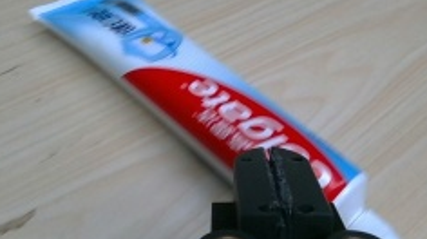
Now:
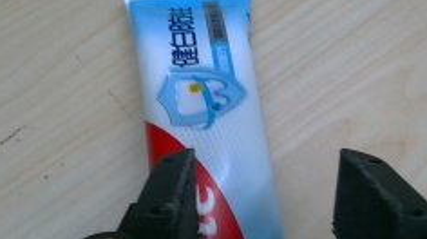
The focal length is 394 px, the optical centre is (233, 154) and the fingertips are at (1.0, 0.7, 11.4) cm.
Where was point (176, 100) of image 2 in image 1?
[140, 50]
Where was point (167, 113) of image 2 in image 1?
[139, 58]
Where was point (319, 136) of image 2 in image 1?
[261, 89]
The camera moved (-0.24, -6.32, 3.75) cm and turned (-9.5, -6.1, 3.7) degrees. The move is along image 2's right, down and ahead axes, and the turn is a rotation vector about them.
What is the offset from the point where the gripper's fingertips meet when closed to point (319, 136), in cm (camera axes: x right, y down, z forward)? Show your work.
Match in image 1: (261, 89)
Lens distortion: small
With the camera's turn undone = (261, 89) rotated by (9.5, 6.1, -3.7) degrees = (299, 15)
Shift in y = 15 - 136 = -121 px
Pixels from centre = 15 - 154 = -139 px
Depth = (focal length * move down - pixels from centre * move ahead) / shift = (394 * (-6.32) - (-139) * 3.75) / (-121) = (-2490.08 - (-521.25)) / (-121) = -1968.83 / (-121) = 16.3 cm
Right of the camera = (x - centre x) * depth / focal length = (319 - 233) * 16.3 / 394 = 3.6 cm
Down from the camera = (y - centre y) * depth / focal length = (136 - 154) * 16.3 / 394 = -0.7 cm
From the fingertips = (right, down, depth) - fingertips = (3.6, -0.7, 16.3) - (1.0, 0.7, 11.4) = (2.6, -1.4, 4.9) cm
Is that point where the fingertips would close? no
